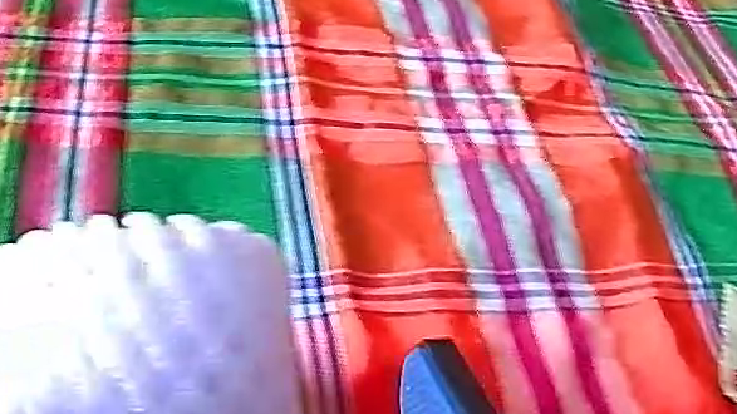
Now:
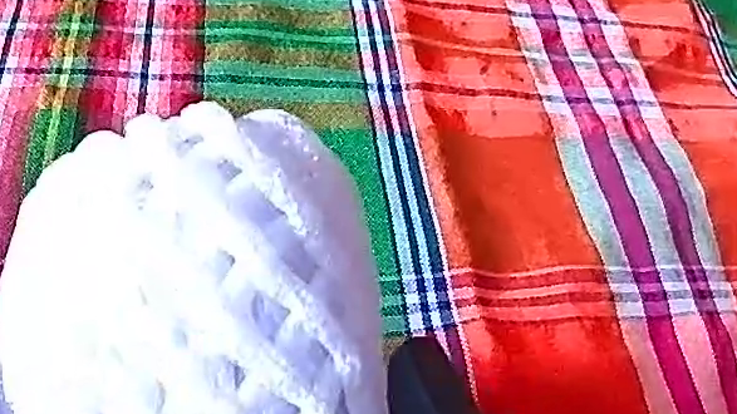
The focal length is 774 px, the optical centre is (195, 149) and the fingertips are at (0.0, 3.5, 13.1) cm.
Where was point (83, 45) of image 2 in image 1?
[28, 87]
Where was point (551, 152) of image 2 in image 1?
[427, 175]
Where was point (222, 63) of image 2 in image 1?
[143, 102]
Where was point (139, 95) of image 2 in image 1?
[73, 129]
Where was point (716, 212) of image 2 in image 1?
[581, 225]
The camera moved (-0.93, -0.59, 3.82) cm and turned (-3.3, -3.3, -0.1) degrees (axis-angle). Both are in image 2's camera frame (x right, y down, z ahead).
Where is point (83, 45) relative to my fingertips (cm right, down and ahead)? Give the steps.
In image 1: (28, 87)
Lens distortion: too large to triangulate
Estimated depth ≈ 20.1 cm
Right of the camera = (x − centre x) × depth / focal length = (83 − 195) × 20.1 / 774 = -2.9 cm
Down from the camera = (y − centre y) × depth / focal length = (45 − 149) × 20.1 / 774 = -2.7 cm
From the fingertips = (right, down, depth) − fingertips = (-2.9, -2.7, 20.1) − (0.0, 3.5, 13.1) = (-2.9, -6.2, 7.0) cm
If I closed now, would that point be between the fingertips? no
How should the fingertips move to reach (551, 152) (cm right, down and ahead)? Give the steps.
In image 1: (427, 175)
Lens distortion: too large to triangulate
Estimated depth ≈ 18.6 cm
Right of the camera ≈ 9.3 cm
Down from the camera ≈ 0.1 cm
From the fingertips = (right, down, depth) − fingertips = (9.3, 0.1, 18.6) − (0.0, 3.5, 13.1) = (9.3, -3.4, 5.5) cm
If I closed now, would that point be between the fingertips? no
